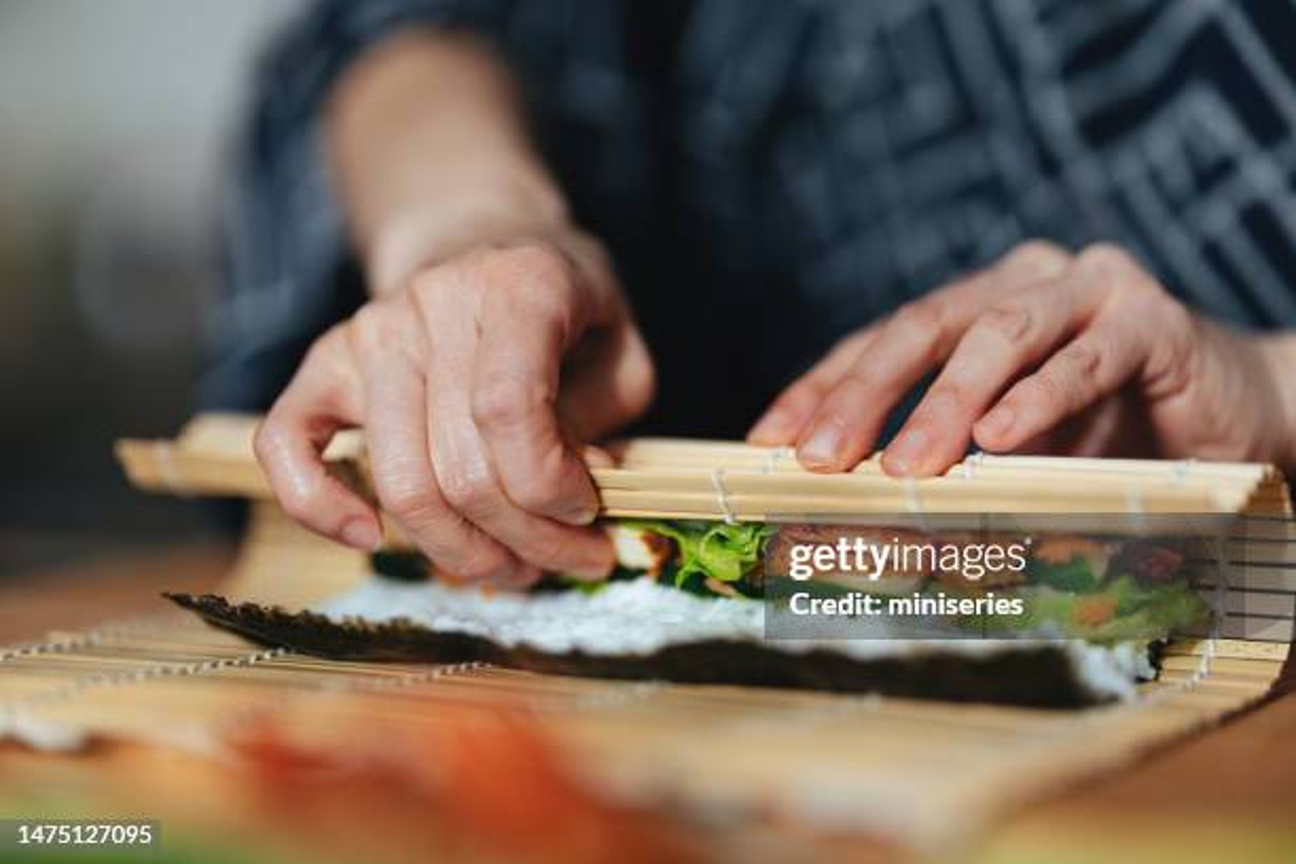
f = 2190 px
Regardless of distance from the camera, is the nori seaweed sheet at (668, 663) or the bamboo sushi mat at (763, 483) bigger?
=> In real life, the bamboo sushi mat.
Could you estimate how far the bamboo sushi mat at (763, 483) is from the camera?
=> Somewhere near 19.1 inches.
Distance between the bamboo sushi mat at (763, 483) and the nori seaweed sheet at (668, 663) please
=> Estimated: 1.9 inches.
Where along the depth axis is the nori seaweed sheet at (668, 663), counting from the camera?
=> I'd estimate 18.2 inches.
